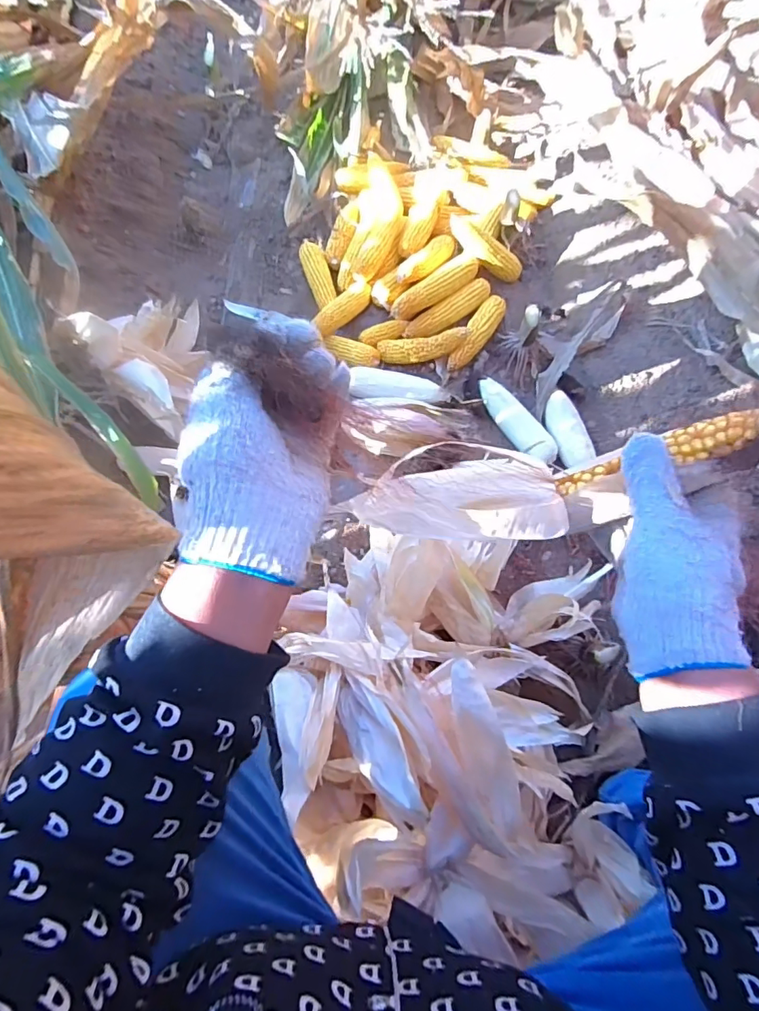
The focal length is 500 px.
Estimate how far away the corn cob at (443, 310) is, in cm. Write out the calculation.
Endpoints: (404, 338), (489, 284)
Actual size ≈ 20.1 cm
Size in the image = sqrt((489 - 404)^2 + (338 - 284)^2) = 101 px
Depth = focal length * actual size / size in the image = 500 * 20.1 / 101 = 99.5 cm
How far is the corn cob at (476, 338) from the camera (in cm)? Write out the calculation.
Endpoints: (502, 298), (449, 371)
Actual size ≈ 17.8 cm
Size in the image = sqrt((502 - 449)^2 + (371 - 298)^2) = 90 px
Depth = focal length * actual size / size in the image = 500 * 17.8 / 90 = 98.9 cm
